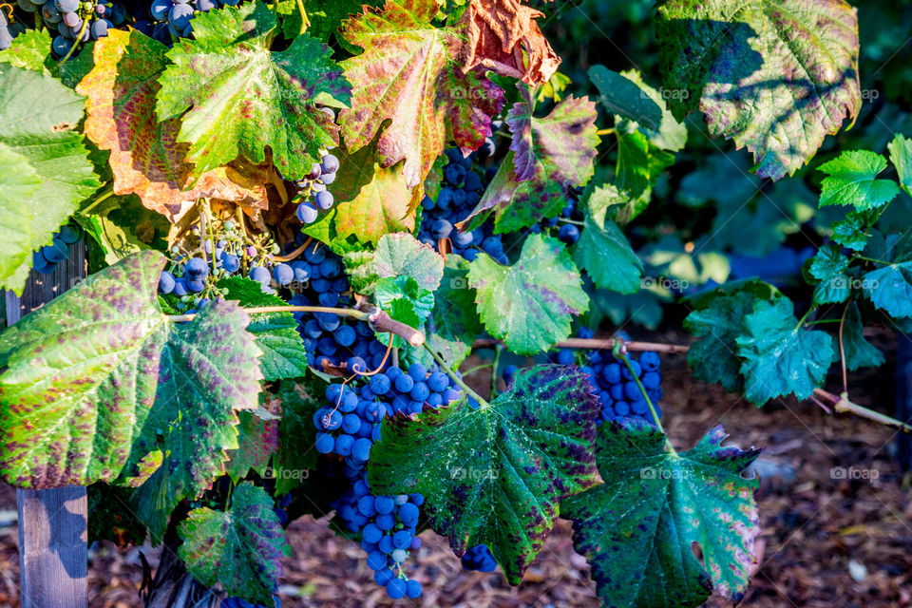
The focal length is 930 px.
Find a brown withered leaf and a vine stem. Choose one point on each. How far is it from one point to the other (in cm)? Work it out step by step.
Brown withered leaf: pixel (150, 137), depth ≈ 58.7 cm
Vine stem: pixel (360, 315), depth ≈ 60.7 cm
Gap across the image ≈ 17.2 cm
Depth gap = 60.7 − 58.7 = 2.0 cm
Straight-line distance = √(gap across the image² + depth gap²) = √(17.2² + 2.0²) = 17.3 cm
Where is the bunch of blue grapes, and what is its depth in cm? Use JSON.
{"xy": [355, 445], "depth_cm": 64.7}
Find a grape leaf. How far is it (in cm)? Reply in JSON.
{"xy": [495, 463], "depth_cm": 62.0}
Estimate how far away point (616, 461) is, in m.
0.692
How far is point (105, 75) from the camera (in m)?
0.573
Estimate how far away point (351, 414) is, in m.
0.650
